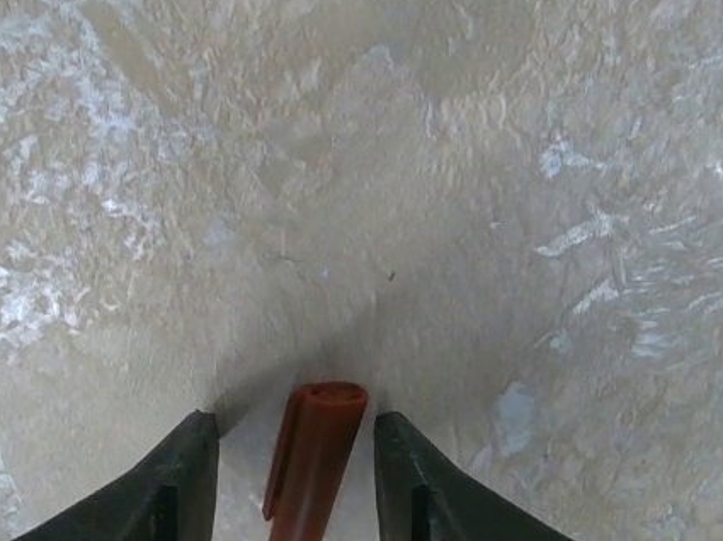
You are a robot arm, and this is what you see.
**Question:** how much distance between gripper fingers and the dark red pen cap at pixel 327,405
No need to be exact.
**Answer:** 1 cm

